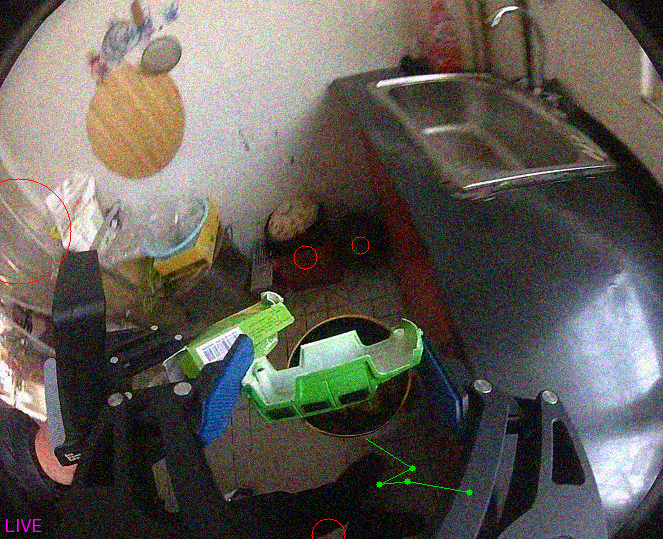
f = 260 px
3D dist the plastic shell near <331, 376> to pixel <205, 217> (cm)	92
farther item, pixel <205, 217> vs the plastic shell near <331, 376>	pixel <205, 217>
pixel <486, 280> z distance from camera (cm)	20
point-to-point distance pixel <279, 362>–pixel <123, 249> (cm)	80
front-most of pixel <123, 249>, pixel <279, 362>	pixel <123, 249>
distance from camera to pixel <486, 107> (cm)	48
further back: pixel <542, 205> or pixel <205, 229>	pixel <205, 229>
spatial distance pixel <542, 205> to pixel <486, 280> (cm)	14
